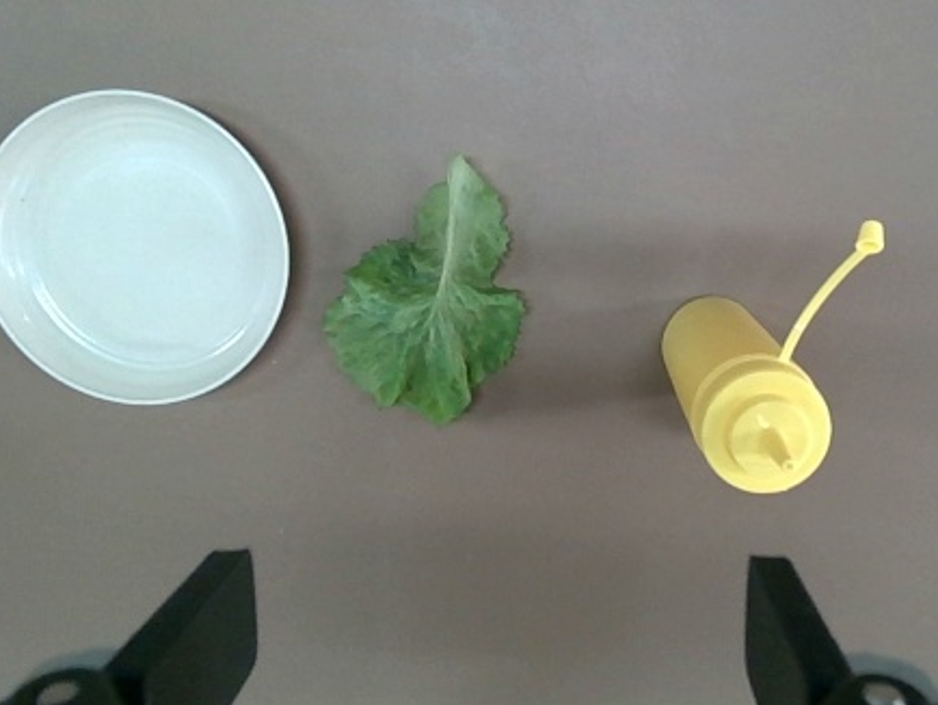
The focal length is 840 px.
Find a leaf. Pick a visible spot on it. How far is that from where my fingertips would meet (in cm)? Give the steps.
Where the fingertips would meet: pixel (509, 576), depth ≈ 16.4 cm
Leaf: pixel (418, 327), depth ≈ 53.4 cm
Ahead = object depth - fingertip depth = 53.4 - 16.4 = 37.0 cm
Right of the fingertips ≈ -8.3 cm
Down from the fingertips ≈ -2.4 cm
Distance = sqrt(ahead^2 + right^2 + down^2) = sqrt(37.0^2 + (-8.3)^2 + (-2.4)^2) = 38.0 cm
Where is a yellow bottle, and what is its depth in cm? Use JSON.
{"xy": [755, 407], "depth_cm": 38.4}
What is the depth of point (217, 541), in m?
0.579
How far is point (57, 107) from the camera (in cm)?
50.7
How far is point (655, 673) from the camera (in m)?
0.595
